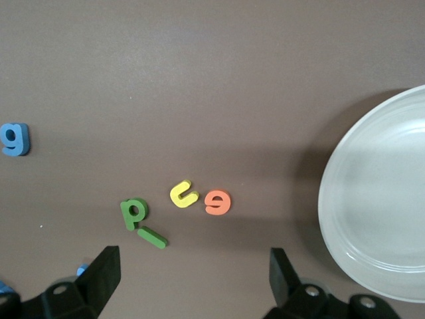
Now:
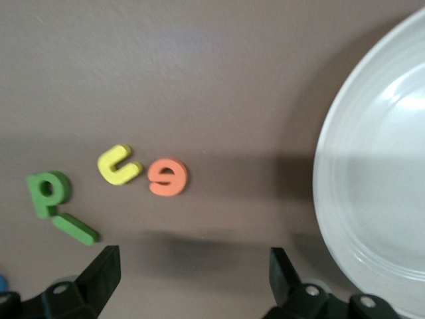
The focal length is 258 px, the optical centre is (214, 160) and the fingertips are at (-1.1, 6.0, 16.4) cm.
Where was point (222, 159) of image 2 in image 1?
[254, 189]
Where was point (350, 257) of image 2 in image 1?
[345, 256]
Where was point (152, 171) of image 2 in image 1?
[207, 198]
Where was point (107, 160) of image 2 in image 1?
[176, 191]
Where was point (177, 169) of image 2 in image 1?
[225, 196]
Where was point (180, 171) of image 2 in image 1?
[226, 198]
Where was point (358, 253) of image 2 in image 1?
[351, 253]
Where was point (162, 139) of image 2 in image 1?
[213, 175]
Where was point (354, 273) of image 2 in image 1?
[348, 267]
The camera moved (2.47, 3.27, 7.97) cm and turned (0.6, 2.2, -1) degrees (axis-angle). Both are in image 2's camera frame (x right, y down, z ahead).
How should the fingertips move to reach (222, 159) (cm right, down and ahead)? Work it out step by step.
Match in image 1: (254, 189)
Lens distortion: small
Without the rotation = (254, 189) rotated by (-0.6, -2.2, 1) degrees = (243, 192)
Disparity in y = 192 - 159 = 33 px
Pixels from centre = 192 - 160 = 32 px
Depth = (focal length * move down - pixels from centre * move ahead) / disparity = (258 * 3.27 - 32 * 7.97) / 33 = (843.66 - 255.04) / 33 = 588.62 / 33 = 17.8 cm
Right of the camera = (x - centre x) * depth / focal length = (222 - 214) * 17.8 / 258 = 0.6 cm
Down from the camera = (y - centre y) * depth / focal length = (159 - 160) * 17.8 / 258 = -0.1 cm
Offset = (right, down, depth) - fingertips = (0.6, -0.1, 17.8) - (-1.1, 6.0, 16.4) = (1.7, -6.1, 1.4) cm
Between the fingers? no
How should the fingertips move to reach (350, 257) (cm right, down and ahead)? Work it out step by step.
Match in image 1: (345, 256)
Lens distortion: small
Without the rotation = (345, 256) rotated by (-0.6, -2.2, 1) degrees = (332, 259)
Disparity in x = 332 - 350 = -18 px
Pixels from centre = 332 - 214 = 118 px
Depth = (focal length * move right - pixels from centre * move ahead) / disparity = (258 * 2.47 - 118 * 7.97) / (-18) = (637.26 - 940.46) / (-18) = -303.2 / (-18) = 16.8 cm
Right of the camera: about 9.0 cm
Down from the camera: about 6.4 cm
Offset = (right, down, depth) - fingertips = (9.0, 6.4, 16.8) - (-1.1, 6.0, 16.4) = (10.1, 0.4, 0.4) cm
Between the fingers? no
